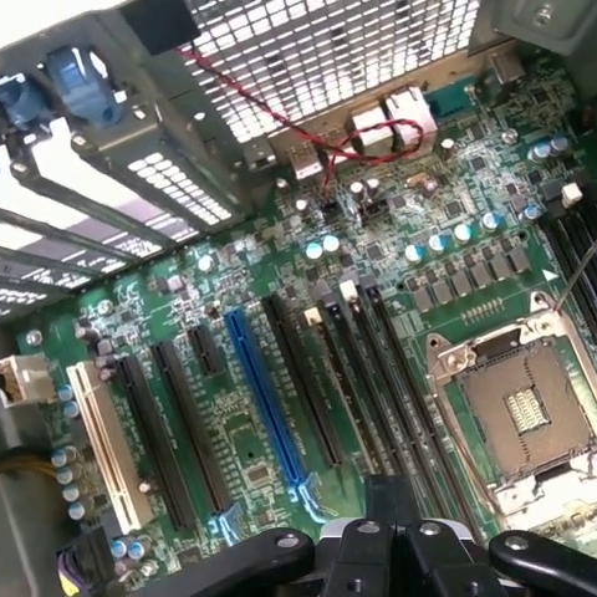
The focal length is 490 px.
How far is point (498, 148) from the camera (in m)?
0.253
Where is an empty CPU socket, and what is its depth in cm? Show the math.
Location: (525, 411)
Edge pixels: (502, 353), (552, 467)
Size in pixels = √((552 − 502)² + (467 − 353)²) = 124 px
True size ≈ 5.9 cm
Depth = focal length × true size / size in pixels = 490 × 5.9 / 124 = 23.3 cm
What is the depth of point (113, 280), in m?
0.260
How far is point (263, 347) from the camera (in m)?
0.252
